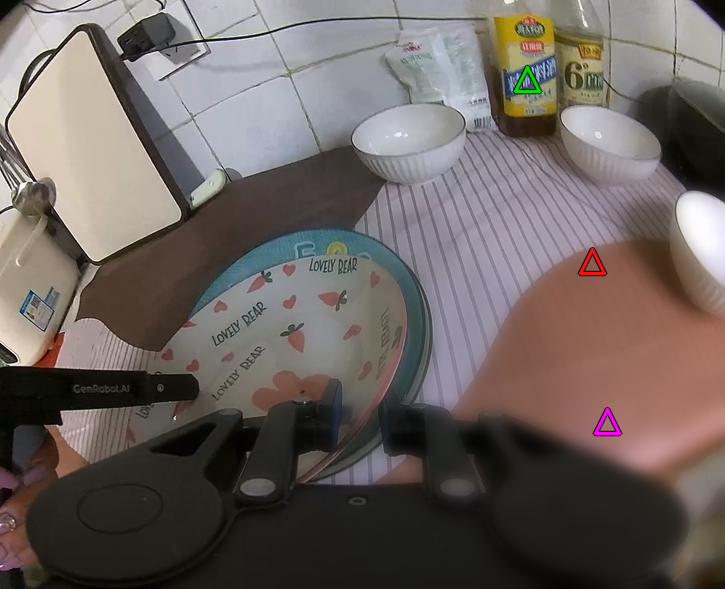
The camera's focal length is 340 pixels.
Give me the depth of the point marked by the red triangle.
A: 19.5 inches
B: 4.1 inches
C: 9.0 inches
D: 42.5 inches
C: 9.0 inches
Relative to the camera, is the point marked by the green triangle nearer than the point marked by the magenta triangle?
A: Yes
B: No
B: No
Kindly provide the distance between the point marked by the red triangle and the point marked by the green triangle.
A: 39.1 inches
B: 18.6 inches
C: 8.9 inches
C: 8.9 inches
